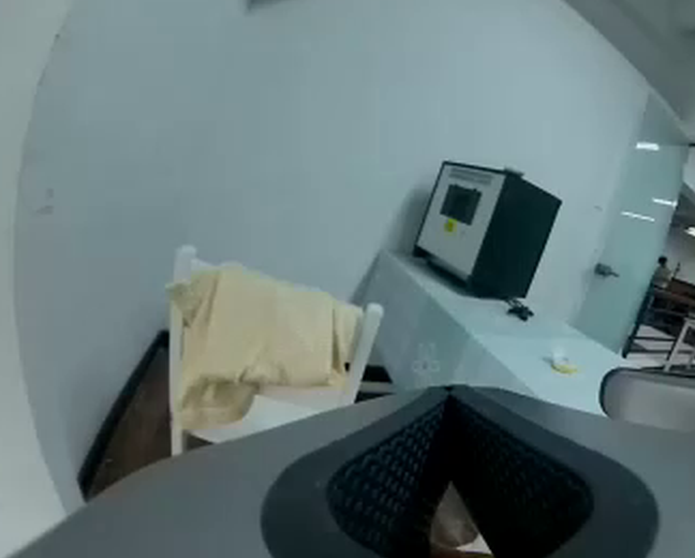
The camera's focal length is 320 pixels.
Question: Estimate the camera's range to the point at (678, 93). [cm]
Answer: 154.6

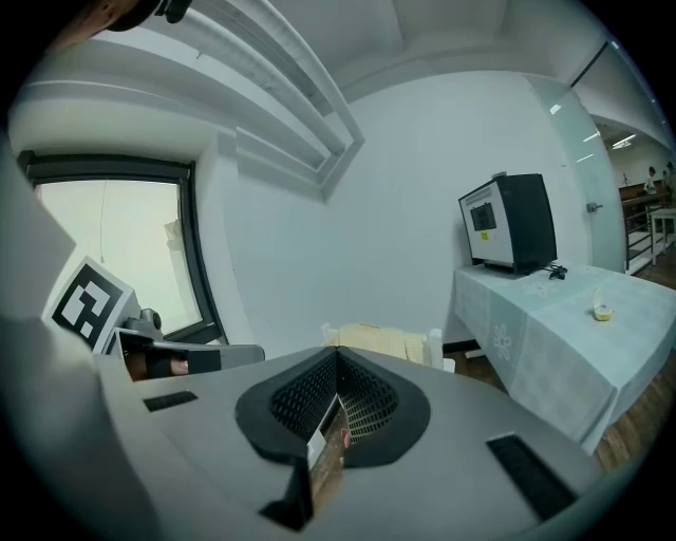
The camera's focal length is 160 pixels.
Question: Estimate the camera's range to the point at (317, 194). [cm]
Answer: 137.2

